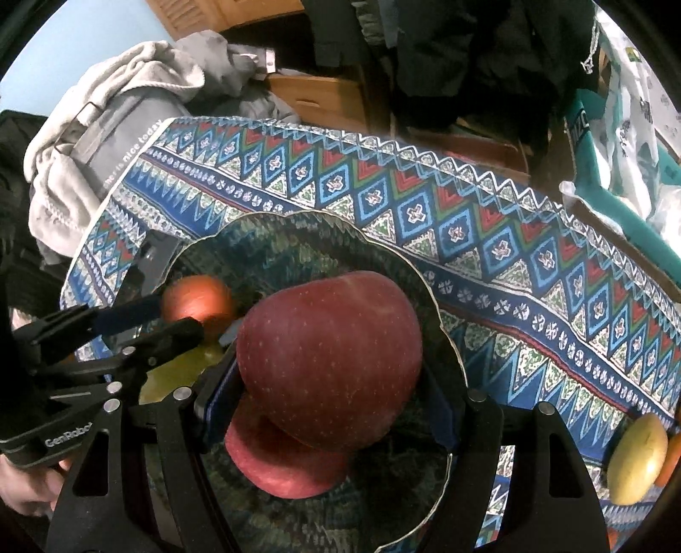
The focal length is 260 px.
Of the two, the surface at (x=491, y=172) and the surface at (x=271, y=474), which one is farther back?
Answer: The surface at (x=491, y=172).
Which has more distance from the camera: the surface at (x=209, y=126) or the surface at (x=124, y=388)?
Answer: The surface at (x=209, y=126).
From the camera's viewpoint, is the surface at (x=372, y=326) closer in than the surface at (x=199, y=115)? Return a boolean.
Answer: True
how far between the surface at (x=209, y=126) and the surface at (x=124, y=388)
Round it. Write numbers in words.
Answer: Thirty-four centimetres.
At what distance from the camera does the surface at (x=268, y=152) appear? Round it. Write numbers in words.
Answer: Twenty-four centimetres.
